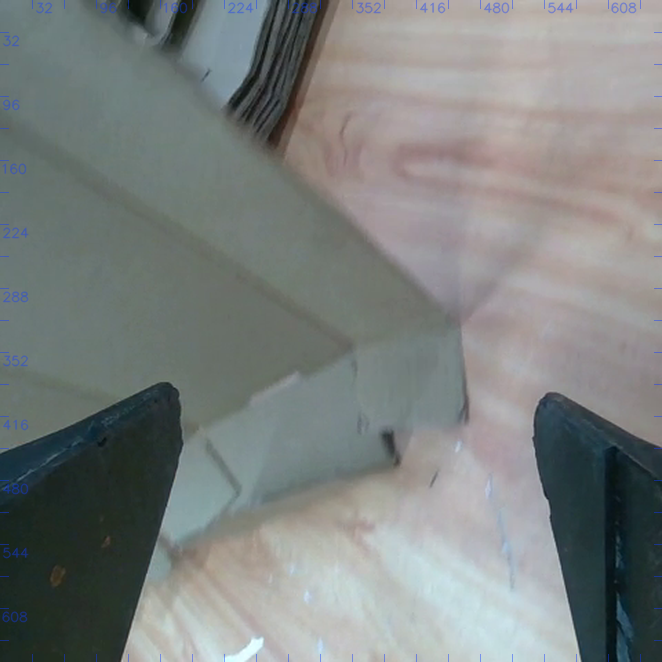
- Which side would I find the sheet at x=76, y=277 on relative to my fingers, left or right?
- left
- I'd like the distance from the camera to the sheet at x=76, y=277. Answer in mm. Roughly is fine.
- 167 mm
